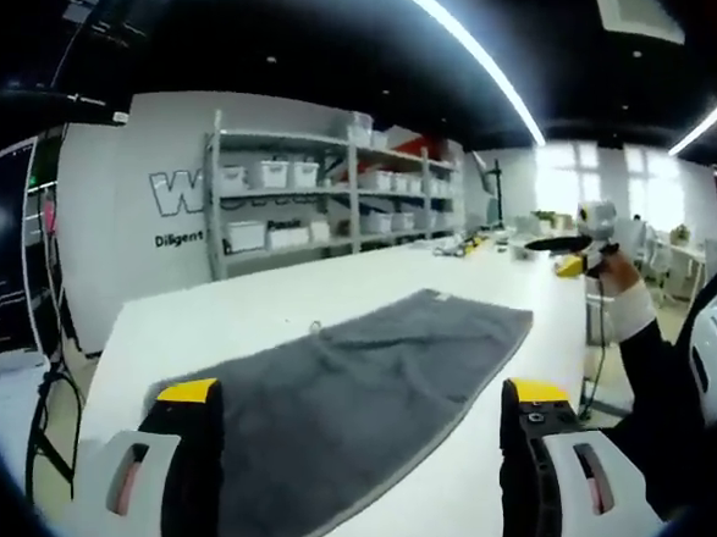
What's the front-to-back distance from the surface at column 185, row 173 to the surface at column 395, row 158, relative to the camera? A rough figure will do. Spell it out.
one hundred thirty-five centimetres
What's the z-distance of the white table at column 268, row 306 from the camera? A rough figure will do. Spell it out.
sixty-eight centimetres
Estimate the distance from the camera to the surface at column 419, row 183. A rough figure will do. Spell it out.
three hundred sixty-six centimetres
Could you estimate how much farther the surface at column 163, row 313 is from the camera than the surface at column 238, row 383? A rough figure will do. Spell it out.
twenty-nine centimetres
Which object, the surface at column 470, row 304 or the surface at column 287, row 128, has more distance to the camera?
the surface at column 287, row 128
